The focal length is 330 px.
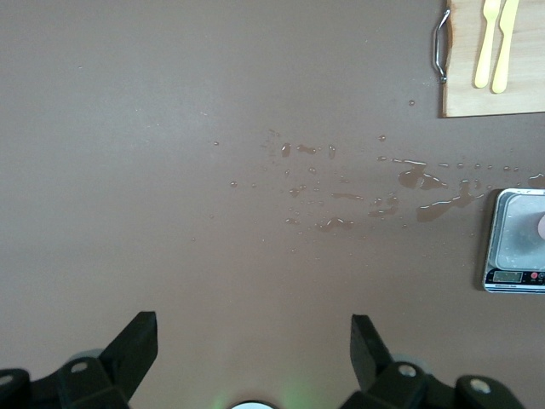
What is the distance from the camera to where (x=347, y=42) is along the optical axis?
1.842 feet

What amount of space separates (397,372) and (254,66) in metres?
0.557

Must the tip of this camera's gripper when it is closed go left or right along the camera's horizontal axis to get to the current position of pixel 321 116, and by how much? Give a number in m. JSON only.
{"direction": "right", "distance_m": 0.093}

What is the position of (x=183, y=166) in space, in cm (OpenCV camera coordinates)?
(-16.8, -7.6, 60.5)

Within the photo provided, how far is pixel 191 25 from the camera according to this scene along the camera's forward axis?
1.823ft

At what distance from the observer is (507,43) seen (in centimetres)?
54.3

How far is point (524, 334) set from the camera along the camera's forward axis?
2.215ft

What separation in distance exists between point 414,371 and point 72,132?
665mm

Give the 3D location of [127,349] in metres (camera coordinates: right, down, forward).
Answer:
(-0.054, 0.052, 0.120)

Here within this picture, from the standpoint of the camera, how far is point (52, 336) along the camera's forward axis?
677 millimetres

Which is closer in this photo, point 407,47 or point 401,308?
point 407,47

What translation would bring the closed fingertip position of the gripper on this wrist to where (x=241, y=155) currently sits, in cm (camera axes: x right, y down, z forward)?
(-5.1, -15.8, 43.7)

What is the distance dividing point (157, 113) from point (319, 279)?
17.03 inches

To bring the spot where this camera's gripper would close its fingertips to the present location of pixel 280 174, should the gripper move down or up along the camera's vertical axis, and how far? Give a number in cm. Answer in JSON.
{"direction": "up", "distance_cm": 12.4}

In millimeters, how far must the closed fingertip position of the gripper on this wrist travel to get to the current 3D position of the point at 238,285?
501

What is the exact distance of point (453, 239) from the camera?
634mm

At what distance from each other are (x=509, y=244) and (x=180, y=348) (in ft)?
2.191

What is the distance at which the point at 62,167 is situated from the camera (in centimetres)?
60.5

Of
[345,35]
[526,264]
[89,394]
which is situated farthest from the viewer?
[526,264]

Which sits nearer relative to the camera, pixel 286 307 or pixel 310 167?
pixel 310 167

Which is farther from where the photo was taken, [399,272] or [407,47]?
[399,272]

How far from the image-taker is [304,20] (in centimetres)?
55.4

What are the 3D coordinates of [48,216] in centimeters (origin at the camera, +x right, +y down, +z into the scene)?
(-43.3, 1.5, 62.4)

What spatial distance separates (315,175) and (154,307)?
0.415 meters

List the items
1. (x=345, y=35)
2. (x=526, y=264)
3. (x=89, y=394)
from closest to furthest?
(x=89, y=394)
(x=345, y=35)
(x=526, y=264)

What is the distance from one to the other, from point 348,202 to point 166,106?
0.373 meters

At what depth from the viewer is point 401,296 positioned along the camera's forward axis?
65.9 centimetres
